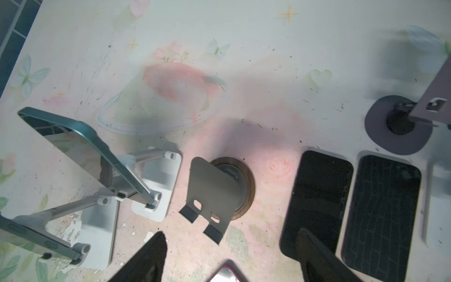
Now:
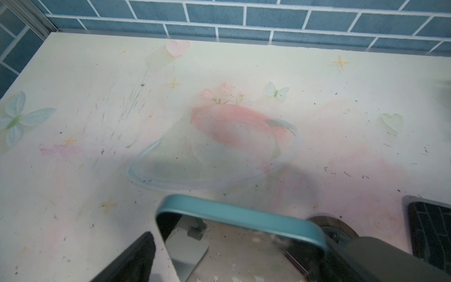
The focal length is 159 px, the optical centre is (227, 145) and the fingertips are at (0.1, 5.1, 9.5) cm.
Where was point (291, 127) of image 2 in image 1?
[223, 84]
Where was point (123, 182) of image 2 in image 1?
[94, 125]
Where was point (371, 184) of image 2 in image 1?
[278, 135]
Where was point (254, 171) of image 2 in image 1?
[184, 121]
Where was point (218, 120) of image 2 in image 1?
[164, 77]
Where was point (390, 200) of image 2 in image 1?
[290, 148]
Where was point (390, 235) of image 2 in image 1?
[279, 175]
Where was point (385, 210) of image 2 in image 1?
[282, 156]
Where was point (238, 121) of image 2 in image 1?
[180, 78]
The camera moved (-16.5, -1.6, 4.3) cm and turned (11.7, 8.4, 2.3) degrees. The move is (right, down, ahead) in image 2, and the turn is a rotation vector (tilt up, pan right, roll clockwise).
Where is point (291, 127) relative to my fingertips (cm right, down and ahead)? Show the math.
Match in image 1: (223, 84)
Lens distortion: small
With the camera's turn undone = (223, 84) rotated by (-11.7, -8.4, -2.3) degrees = (198, 119)
Parallax in x = 198 - 291 = -93 px
Pixels from centre = 198 - 227 = -29 px
Depth = (focal length * move right - pixels from centre * move ahead) / parallax = (159 * (-16.5) - (-29) * 4.3) / (-93) = (-2623.5 - (-124.7)) / (-93) = -2498.8 / (-93) = 26.9 cm
Right of the camera ≈ 11.0 cm
Down from the camera ≈ -2.8 cm
From the fingertips = (right, down, depth) - fingertips = (11.0, -2.8, 26.9) - (0.1, 5.1, 9.5) = (10.9, -7.9, 17.4) cm
Would closing now pinch that exact spot? no
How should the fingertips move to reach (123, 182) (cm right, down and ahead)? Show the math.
Match in image 1: (94, 125)
Lens distortion: small
With the camera's turn undone = (94, 125) rotated by (-11.7, -8.4, -2.3) degrees = (49, 164)
Parallax in x = 49 - 123 = -74 px
Pixels from centre = 49 - 227 = -178 px
Depth = (focal length * move right - pixels from centre * move ahead) / parallax = (159 * (-16.5) - (-178) * 4.3) / (-74) = (-2623.5 - (-765.4)) / (-74) = -1858.1 / (-74) = 25.1 cm
Right of the camera ≈ -16.4 cm
Down from the camera ≈ 5.4 cm
From the fingertips = (right, down, depth) - fingertips = (-16.4, 5.4, 25.1) - (0.1, 5.1, 9.5) = (-16.5, 0.3, 15.6) cm
Would closing now pinch that exact spot? no
